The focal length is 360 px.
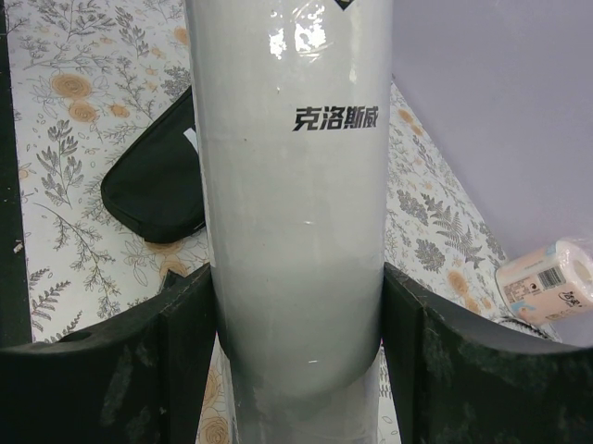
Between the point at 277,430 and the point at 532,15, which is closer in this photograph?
the point at 277,430

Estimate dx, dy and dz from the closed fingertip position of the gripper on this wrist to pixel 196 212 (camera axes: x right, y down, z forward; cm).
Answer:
(-10.7, -3.4, 23.2)

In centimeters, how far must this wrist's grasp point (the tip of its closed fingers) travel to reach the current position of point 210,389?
21.7

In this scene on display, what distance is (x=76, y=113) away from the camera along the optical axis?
39.5 cm

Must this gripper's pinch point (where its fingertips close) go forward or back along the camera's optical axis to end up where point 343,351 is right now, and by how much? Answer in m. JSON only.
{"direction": "back", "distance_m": 0.038}

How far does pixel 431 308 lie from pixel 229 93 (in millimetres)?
74

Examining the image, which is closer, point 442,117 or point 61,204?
point 61,204

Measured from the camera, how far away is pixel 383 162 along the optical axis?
0.105 m

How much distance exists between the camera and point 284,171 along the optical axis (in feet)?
0.296

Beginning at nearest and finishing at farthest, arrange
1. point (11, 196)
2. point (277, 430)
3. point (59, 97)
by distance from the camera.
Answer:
point (277, 430), point (11, 196), point (59, 97)

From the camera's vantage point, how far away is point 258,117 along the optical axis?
0.087m

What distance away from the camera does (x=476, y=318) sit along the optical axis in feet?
0.291

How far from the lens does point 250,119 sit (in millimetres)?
87

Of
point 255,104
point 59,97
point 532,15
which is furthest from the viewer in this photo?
point 532,15

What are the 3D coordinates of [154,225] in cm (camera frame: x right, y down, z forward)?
(-14.0, -0.1, 34.6)

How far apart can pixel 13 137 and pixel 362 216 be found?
39.8 centimetres

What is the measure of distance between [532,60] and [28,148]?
730mm

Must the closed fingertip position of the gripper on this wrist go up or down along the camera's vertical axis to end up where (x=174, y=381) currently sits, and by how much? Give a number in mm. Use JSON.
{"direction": "down", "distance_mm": 22}

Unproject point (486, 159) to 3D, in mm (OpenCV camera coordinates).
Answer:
(355, -127, 686)

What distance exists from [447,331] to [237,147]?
0.065 metres

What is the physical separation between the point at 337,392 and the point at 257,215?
0.064 meters

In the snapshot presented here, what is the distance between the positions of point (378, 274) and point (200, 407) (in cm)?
7.4

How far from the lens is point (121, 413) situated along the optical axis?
0.225 ft

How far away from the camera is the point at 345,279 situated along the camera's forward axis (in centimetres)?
10.3

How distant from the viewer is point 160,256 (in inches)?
13.93

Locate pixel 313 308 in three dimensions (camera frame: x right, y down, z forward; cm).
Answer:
(0.4, 2.3, 10.3)

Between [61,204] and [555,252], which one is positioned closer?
[61,204]
